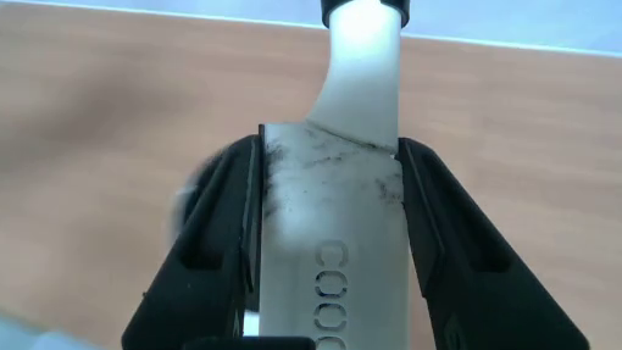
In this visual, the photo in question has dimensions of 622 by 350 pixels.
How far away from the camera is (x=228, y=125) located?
627mm

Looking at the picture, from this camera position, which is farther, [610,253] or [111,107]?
[111,107]

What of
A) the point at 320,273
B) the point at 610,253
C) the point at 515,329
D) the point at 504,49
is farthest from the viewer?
the point at 504,49

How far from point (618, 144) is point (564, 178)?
0.095 meters

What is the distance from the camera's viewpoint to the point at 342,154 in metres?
0.122

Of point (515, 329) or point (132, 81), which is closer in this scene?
point (515, 329)

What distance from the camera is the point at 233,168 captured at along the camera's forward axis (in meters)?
0.110

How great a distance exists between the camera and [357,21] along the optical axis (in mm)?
134

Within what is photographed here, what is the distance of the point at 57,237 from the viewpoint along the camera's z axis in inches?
21.18

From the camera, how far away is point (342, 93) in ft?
0.426

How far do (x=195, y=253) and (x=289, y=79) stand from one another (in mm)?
613

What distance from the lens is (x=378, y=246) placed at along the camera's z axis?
0.381 feet

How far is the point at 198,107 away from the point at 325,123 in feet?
1.893

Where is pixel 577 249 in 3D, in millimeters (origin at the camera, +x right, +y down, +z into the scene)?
(288, 80, 440)

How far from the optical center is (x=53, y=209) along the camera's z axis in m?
0.570

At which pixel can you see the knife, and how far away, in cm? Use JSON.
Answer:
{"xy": [333, 246], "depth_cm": 11.4}

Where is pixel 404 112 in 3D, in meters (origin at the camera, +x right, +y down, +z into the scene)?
(0.137, -0.092, 0.589)
